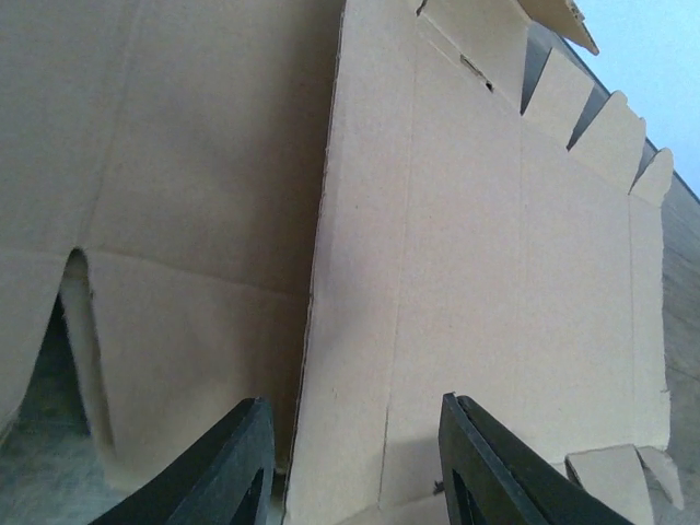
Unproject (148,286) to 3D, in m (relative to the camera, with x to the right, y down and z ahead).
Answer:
(-0.049, 0.005, 0.102)

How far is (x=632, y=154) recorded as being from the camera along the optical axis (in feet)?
0.955

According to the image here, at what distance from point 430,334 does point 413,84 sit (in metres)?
0.097

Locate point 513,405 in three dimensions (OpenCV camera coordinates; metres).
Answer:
(0.076, 0.066, 0.204)

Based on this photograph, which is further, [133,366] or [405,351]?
[405,351]

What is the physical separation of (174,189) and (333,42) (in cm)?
7.9

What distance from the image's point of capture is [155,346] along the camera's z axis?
10.1 cm

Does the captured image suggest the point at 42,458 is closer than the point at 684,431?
Yes

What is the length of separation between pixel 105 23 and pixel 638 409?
1.153 ft

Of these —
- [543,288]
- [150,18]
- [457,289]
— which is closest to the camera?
[150,18]

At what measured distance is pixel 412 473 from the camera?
147 mm

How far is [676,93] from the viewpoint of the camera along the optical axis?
32.1 centimetres

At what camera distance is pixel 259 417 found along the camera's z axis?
88 mm

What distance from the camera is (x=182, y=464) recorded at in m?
0.065

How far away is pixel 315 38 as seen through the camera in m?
0.142

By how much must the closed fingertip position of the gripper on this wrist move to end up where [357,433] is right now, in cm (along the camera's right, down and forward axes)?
(0.0, 1.6, 3.5)

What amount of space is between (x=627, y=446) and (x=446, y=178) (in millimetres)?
226

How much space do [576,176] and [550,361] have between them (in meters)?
0.116

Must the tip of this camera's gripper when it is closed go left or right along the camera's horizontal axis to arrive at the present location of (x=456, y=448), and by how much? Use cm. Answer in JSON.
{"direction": "right", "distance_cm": 1.9}

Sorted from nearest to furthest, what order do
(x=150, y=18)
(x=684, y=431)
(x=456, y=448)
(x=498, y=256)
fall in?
(x=456, y=448) < (x=150, y=18) < (x=498, y=256) < (x=684, y=431)

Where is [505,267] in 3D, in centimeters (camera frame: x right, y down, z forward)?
(7.4, 0.1, 20.9)

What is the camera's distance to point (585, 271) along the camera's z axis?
26.0cm

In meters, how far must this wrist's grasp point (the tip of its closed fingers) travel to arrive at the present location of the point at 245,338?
0.040

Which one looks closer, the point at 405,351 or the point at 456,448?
the point at 456,448

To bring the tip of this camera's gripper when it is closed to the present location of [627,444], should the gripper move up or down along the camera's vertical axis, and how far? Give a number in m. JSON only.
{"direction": "down", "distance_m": 0.081}

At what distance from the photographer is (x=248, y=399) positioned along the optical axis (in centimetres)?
9.1

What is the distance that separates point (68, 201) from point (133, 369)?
0.132 feet
